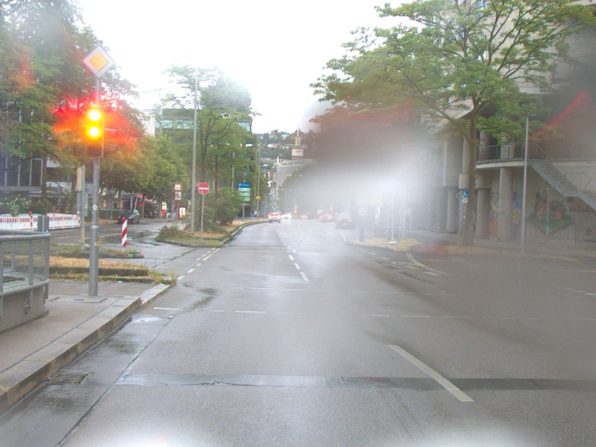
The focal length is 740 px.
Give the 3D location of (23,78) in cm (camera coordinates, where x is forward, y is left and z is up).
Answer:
(5062, 1895, 954)

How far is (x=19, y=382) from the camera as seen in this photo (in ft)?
20.7

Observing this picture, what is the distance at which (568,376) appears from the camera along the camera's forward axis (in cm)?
770

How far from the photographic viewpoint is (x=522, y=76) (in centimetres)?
3630

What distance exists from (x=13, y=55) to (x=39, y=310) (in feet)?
153

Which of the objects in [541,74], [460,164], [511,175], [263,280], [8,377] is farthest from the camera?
[460,164]

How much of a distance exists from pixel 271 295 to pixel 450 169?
53595 mm

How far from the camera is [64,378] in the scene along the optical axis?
713 cm

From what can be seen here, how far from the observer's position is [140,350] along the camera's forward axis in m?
8.75

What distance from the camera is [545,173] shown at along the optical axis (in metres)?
43.1

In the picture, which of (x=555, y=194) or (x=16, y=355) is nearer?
(x=16, y=355)

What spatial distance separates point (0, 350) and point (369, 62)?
25504 mm

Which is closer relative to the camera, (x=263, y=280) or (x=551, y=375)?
(x=551, y=375)

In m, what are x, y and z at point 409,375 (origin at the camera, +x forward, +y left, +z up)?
(7.66, -1.15, -1.49)

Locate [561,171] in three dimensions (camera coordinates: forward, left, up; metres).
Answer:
(43.67, -15.42, 2.92)

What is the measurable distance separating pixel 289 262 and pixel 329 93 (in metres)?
21.6

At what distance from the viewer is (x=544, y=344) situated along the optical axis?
9753mm

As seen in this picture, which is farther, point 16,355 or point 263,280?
point 263,280

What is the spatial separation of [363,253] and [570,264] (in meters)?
9.16

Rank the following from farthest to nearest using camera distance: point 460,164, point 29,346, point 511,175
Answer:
point 460,164 > point 511,175 > point 29,346

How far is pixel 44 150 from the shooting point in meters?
53.5

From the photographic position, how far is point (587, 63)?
42.5m

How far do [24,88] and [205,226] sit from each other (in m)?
15.3
